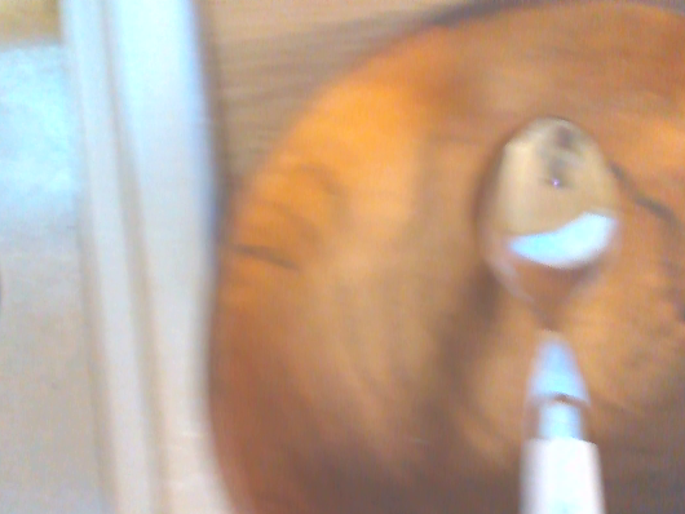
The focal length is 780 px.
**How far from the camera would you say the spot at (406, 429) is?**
The depth is 22.9 centimeters.

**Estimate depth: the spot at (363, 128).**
21.1 centimeters.

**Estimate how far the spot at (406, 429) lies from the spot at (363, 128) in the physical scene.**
8.7 centimeters

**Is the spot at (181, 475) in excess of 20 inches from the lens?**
No

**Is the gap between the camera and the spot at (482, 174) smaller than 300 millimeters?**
Yes

